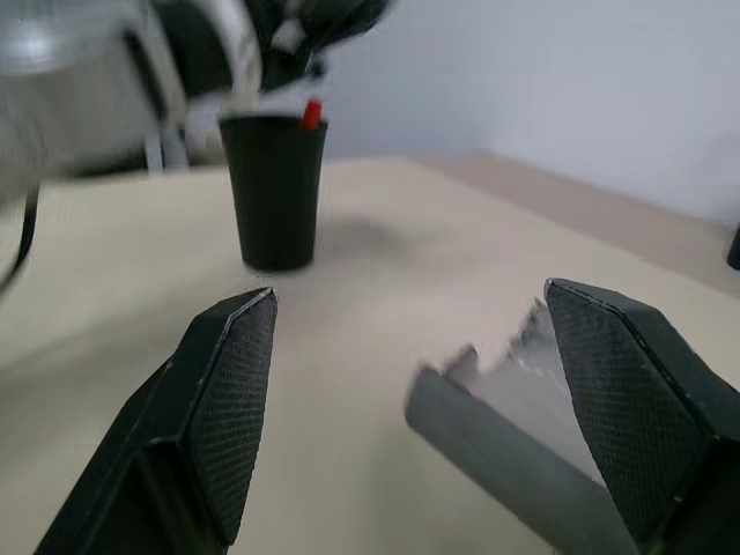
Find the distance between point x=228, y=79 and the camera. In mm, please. 229
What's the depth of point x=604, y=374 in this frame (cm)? 7.7
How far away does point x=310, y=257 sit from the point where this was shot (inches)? 15.0
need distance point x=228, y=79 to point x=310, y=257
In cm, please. 17.5
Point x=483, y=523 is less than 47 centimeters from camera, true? Yep
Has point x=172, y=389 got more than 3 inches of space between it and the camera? Nope
